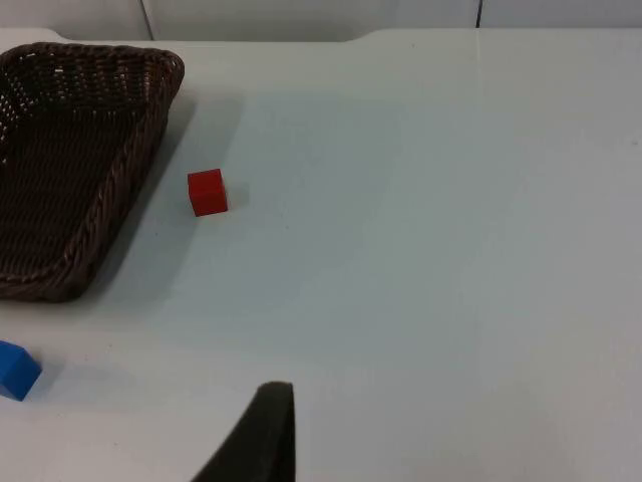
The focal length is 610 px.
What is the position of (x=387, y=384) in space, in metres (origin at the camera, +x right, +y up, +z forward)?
(0.048, -0.090, 0.436)

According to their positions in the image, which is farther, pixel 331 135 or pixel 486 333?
pixel 331 135

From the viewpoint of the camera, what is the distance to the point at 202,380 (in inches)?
17.61

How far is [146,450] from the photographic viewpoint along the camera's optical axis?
16.33 inches

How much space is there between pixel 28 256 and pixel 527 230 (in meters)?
0.425

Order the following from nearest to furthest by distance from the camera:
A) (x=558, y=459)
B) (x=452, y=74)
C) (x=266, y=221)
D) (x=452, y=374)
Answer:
1. (x=558, y=459)
2. (x=452, y=374)
3. (x=266, y=221)
4. (x=452, y=74)

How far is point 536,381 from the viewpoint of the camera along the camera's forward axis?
0.430 metres

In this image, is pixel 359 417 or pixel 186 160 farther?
pixel 186 160

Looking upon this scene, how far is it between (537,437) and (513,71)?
1.406 ft

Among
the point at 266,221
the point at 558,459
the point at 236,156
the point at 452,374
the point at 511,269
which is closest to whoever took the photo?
the point at 558,459

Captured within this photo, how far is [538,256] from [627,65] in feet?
1.014

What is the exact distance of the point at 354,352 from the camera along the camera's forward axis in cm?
45.4

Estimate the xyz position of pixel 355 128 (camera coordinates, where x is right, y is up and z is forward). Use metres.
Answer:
(0.037, 0.134, 0.630)

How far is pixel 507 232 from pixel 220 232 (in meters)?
0.249

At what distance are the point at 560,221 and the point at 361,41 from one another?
347mm

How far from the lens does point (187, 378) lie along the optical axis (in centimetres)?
44.9

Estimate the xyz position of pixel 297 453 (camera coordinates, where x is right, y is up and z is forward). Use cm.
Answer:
(-1.5, -12.9, 40.6)

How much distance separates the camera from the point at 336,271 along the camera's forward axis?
50.7cm

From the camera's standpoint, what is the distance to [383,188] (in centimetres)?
56.9

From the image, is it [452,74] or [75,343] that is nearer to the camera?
[75,343]

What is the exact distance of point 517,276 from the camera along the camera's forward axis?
0.491 meters

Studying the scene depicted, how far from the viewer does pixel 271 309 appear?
1.592 feet

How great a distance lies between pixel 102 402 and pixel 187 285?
0.371ft
